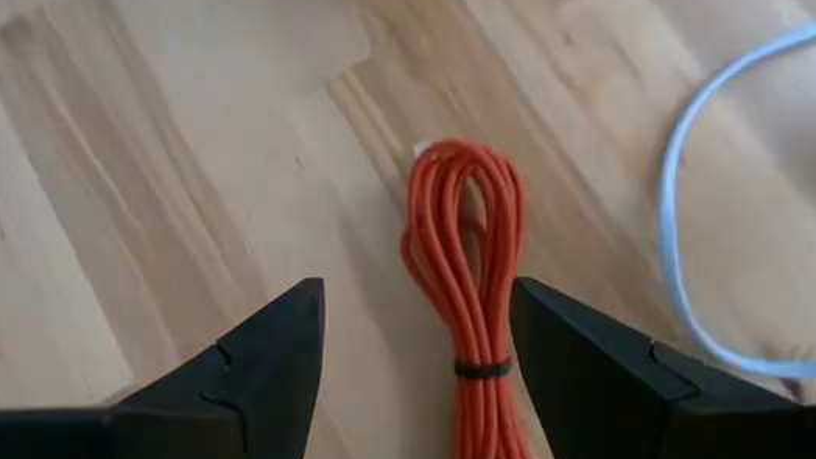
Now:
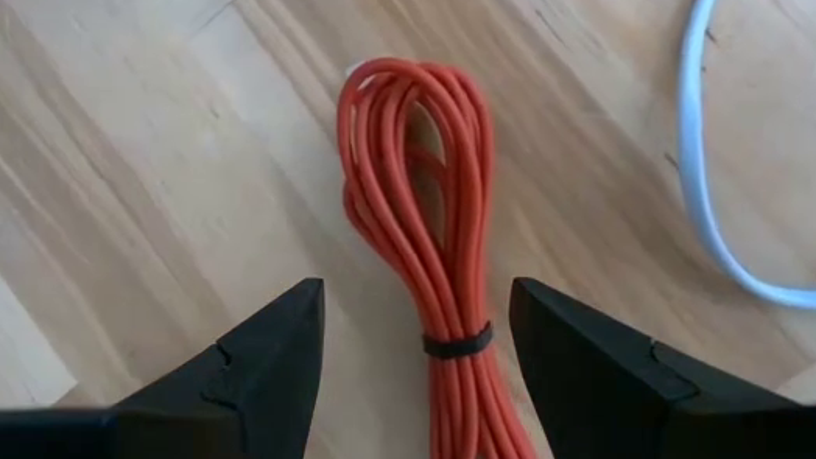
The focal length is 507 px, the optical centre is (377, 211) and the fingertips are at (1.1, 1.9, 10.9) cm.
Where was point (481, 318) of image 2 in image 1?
[506, 347]
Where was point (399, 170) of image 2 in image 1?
[453, 223]
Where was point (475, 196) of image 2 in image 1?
[510, 248]
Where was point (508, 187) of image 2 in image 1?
[529, 252]
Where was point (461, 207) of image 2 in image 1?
[498, 258]
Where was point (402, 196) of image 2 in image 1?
[453, 243]
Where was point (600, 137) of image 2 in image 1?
[600, 222]
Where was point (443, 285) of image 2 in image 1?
[479, 320]
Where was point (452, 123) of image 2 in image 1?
[497, 192]
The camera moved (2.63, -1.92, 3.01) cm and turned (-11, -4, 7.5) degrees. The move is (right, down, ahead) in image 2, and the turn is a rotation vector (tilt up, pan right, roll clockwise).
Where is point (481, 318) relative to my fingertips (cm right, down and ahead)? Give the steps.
Match in image 1: (506, 347)
Lens distortion: small
Without the rotation = (506, 347) rotated by (11, 4, -7.5) degrees = (550, 229)
Parallax in y = 229 - 318 = -89 px
Pixels from centre = 229 - 211 = 18 px
Depth = (focal length * move down - pixels from centre * move ahead) / parallax = (507 * (-1.92) - 18 * 3.01) / (-89) = (-973.44 - 54.18) / (-89) = -1027.62 / (-89) = 11.5 cm
Right of the camera = (x - centre x) * depth / focal length = (481 - 377) * 11.5 / 507 = 2.4 cm
Down from the camera = (y - centre y) * depth / focal length = (318 - 211) * 11.5 / 507 = 2.4 cm
Offset = (right, down, depth) - fingertips = (2.4, 2.4, 11.5) - (1.1, 1.9, 10.9) = (1.3, 0.5, 0.6) cm
Would closing now pinch that exact spot? yes
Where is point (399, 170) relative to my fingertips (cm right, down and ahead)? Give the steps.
Match in image 1: (453, 223)
Lens distortion: small
Without the rotation = (453, 223) rotated by (11, 4, -7.5) degrees = (486, 112)
Parallax in x = 486 - 399 = 87 px
Pixels from centre = 486 - 377 = 109 px
Depth = (focal length * move right - pixels from centre * move ahead) / parallax = (507 * 2.63 - 109 * 3.01) / 87 = (1333.41 - 328.09) / 87 = 1005.32 / 87 = 11.6 cm
Right of the camera = (x - centre x) * depth / focal length = (399 - 377) * 11.6 / 507 = 0.5 cm
Down from the camera = (y - centre y) * depth / focal length = (170 - 211) * 11.6 / 507 = -0.9 cm
Offset = (right, down, depth) - fingertips = (0.5, -0.9, 11.6) - (1.1, 1.9, 10.9) = (-0.6, -2.8, 0.7) cm
Would closing now pinch that exact spot? no
